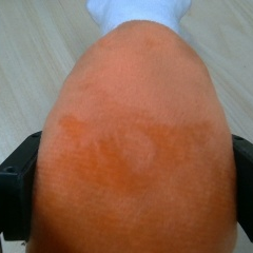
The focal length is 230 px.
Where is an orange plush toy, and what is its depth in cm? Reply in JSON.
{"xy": [135, 153], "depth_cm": 6.2}
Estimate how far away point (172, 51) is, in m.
0.08
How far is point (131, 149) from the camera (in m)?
0.06
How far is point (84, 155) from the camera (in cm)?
6.3
